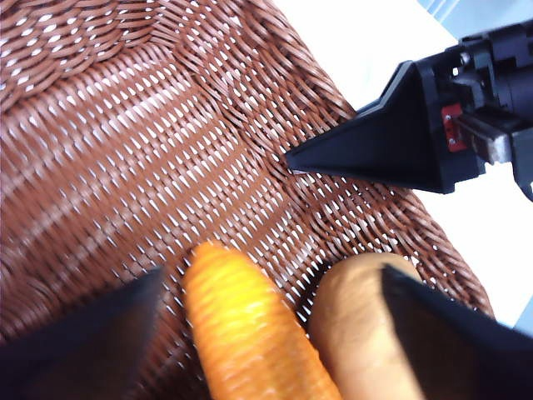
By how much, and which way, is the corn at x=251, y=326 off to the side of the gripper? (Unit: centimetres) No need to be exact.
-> 1 centimetre to the left.
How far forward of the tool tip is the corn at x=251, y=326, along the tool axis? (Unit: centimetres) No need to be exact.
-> 3 centimetres.
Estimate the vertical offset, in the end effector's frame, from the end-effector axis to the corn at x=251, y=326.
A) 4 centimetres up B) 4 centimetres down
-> B
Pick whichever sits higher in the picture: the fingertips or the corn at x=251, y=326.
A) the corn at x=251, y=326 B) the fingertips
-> B
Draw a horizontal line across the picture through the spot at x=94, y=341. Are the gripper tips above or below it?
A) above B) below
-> A
